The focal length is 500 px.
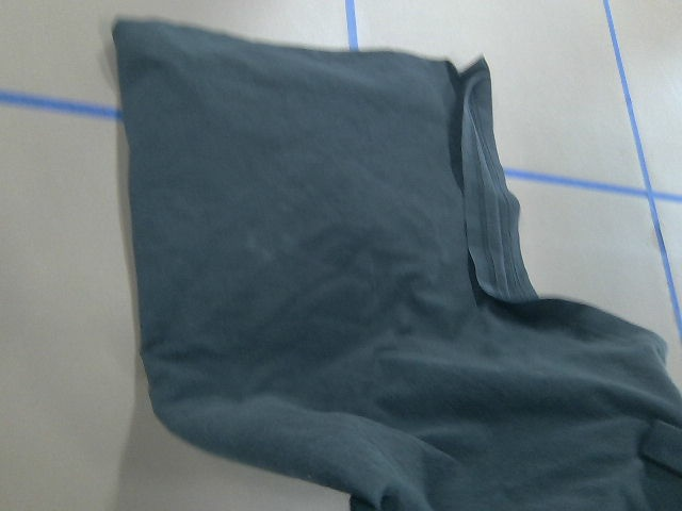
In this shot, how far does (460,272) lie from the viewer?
1.543 feet

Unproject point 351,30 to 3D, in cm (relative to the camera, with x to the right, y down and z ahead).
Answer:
(1.0, -23.1, 50.0)

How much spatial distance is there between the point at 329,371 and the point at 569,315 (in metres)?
0.253

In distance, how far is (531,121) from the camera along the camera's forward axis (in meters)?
0.566

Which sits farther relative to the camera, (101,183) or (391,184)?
(391,184)

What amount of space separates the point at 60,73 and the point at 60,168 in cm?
7.9

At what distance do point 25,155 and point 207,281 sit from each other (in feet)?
0.511

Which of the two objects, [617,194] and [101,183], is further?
[617,194]

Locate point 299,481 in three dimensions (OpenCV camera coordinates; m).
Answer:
(-0.031, 0.165, 0.366)

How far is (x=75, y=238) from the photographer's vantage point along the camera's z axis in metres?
0.350

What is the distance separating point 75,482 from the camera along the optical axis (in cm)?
31.3

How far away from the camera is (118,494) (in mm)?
320

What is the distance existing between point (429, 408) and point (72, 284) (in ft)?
0.938

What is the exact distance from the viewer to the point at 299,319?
0.394 m

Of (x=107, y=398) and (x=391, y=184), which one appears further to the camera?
(x=391, y=184)

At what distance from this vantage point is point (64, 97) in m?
0.374

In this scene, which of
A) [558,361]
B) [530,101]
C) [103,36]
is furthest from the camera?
[530,101]

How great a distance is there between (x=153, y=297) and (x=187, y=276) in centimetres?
2.8

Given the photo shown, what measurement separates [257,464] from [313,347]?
97 mm

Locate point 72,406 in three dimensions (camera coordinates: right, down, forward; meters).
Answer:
(-0.176, 0.097, 0.323)

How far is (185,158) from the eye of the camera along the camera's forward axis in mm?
394

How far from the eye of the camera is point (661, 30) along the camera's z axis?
72.5 centimetres

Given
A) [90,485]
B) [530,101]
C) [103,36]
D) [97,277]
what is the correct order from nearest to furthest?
[90,485], [97,277], [103,36], [530,101]
